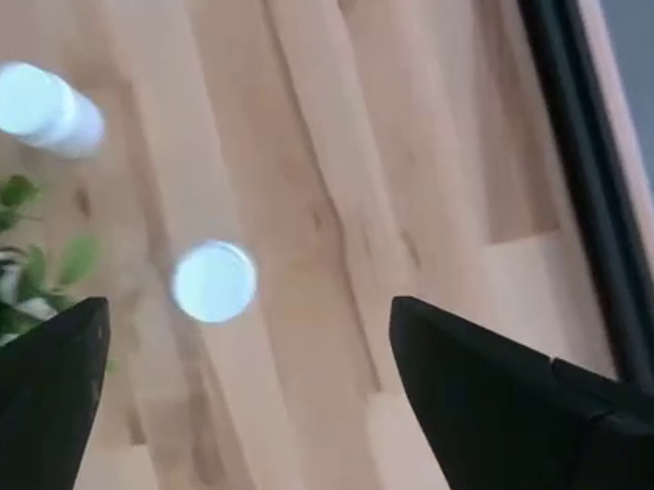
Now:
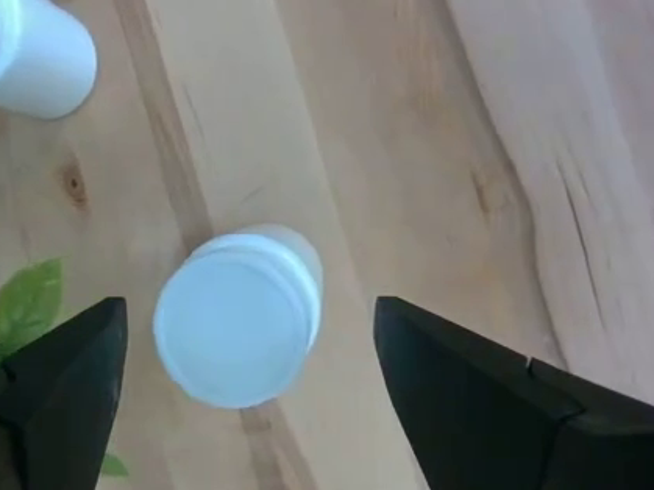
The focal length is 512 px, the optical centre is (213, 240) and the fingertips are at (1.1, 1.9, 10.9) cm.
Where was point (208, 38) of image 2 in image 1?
[172, 122]
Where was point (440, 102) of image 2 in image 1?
[297, 167]
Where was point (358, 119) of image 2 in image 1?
[253, 174]
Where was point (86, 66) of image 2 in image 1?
[98, 132]
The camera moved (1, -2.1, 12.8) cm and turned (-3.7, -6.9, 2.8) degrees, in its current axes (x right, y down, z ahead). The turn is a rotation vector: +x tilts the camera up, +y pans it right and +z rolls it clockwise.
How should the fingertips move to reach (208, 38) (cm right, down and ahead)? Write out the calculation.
Match in image 1: (172, 122)
Lens distortion: small
With the camera's turn undone = (172, 122) rotated by (3.7, 6.9, -2.8) degrees = (227, 88)
Parallax in y = 88 - 38 = 50 px
Pixels from centre = 88 - 240 = -152 px
Depth = (focal length · move down - pixels from centre · move ahead) / parallax = (512 · (-2.1) - (-152) · 12.8) / 50 = (-1075.2 - (-1945.6)) / 50 = 870.4 / 50 = 17.4 cm
Right of the camera = (x - centre x) · depth / focal length = (208 - 213) · 17.4 / 512 = -0.2 cm
Down from the camera = (y - centre y) · depth / focal length = (38 - 240) · 17.4 / 512 = -6.9 cm
Offset = (right, down, depth) - fingertips = (-0.2, -6.9, 17.4) - (1.1, 1.9, 10.9) = (-1.3, -8.8, 6.5) cm
Between the fingers? no
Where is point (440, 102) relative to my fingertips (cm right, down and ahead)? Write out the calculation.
Match in image 1: (297, 167)
Lens distortion: small
With the camera's turn undone = (297, 167) rotated by (3.7, 6.9, -2.8) degrees = (359, 125)
Parallax in x = 359 - 440 = -81 px
Pixels from centre = 359 - 213 = 146 px
Depth = (focal length · move right - pixels from centre · move ahead) / parallax = (512 · 1 - 146 · 12.8) / (-81) = (512 - 1868.8) / (-81) = -1356.8 / (-81) = 16.8 cm
Right of the camera = (x - centre x) · depth / focal length = (440 - 213) · 16.8 / 512 = 7.4 cm
Down from the camera = (y - centre y) · depth / focal length = (102 - 240) · 16.8 / 512 = -4.5 cm
Offset = (right, down, depth) - fingertips = (7.4, -4.5, 16.8) - (1.1, 1.9, 10.9) = (6.3, -6.4, 5.9) cm
Between the fingers? no
